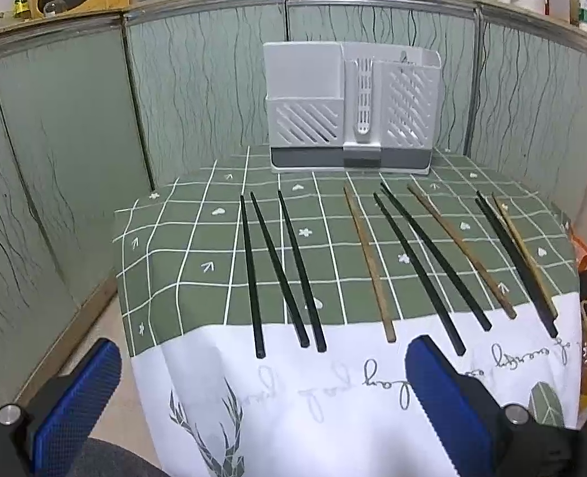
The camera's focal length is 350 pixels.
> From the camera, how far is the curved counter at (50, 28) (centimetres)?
50.0
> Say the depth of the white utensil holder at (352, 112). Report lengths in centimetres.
44.4
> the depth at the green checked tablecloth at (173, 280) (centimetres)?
30.6
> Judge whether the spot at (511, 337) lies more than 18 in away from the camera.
no
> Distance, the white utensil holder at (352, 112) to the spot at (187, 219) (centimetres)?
26.0
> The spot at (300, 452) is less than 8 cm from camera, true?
no
